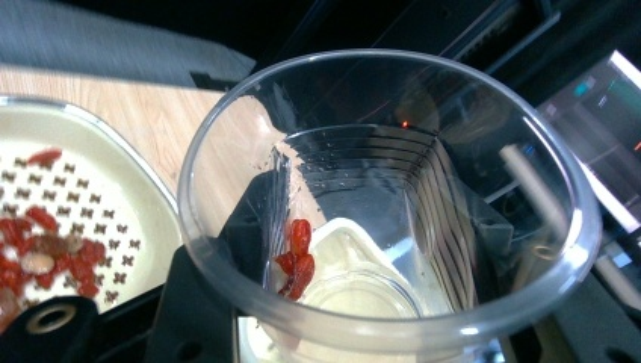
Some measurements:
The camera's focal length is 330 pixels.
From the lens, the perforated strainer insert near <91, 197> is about 8.0 in away.
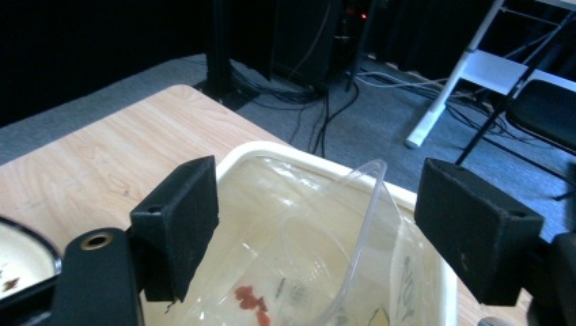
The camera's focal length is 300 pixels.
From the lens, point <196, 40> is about 54.6 in away.
